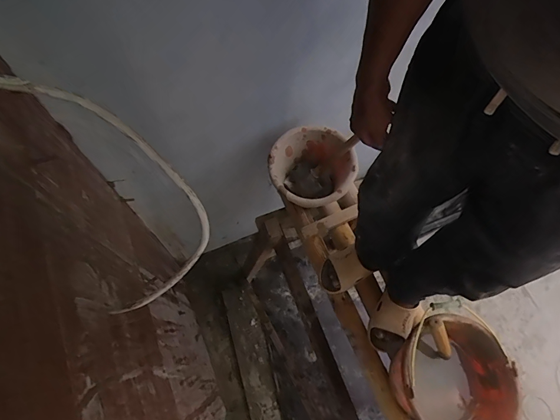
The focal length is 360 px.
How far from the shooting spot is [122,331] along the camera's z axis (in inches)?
26.96

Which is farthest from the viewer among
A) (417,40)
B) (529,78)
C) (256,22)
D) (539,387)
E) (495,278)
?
(539,387)

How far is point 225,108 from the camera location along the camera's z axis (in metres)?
0.95

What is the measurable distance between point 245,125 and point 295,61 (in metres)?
0.24

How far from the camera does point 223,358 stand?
177.5cm

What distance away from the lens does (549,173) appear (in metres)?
0.43

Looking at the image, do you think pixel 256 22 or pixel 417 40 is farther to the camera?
pixel 256 22

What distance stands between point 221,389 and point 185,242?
0.75 meters

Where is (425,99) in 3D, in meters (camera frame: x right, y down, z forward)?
(0.220, -0.166, 0.541)

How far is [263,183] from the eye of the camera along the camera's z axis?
4.687 ft

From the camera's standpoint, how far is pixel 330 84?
1020 millimetres

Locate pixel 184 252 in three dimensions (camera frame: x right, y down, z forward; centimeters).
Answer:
(-43.5, 19.1, 163.0)

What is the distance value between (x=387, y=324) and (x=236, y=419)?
1.07 m

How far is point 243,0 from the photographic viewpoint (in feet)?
2.13

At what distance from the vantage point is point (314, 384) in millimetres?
1780

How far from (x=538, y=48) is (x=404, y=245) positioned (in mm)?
669

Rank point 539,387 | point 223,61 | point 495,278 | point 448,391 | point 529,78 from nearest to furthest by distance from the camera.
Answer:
point 529,78 < point 495,278 < point 223,61 < point 448,391 < point 539,387

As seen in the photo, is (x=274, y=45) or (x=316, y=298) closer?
(x=274, y=45)

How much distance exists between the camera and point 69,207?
25.13 inches

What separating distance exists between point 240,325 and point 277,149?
113.4 cm

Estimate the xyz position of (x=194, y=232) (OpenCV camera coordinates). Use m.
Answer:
(-0.365, 0.095, 1.538)

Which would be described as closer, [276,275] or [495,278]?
[495,278]

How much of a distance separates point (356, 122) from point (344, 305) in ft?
2.02
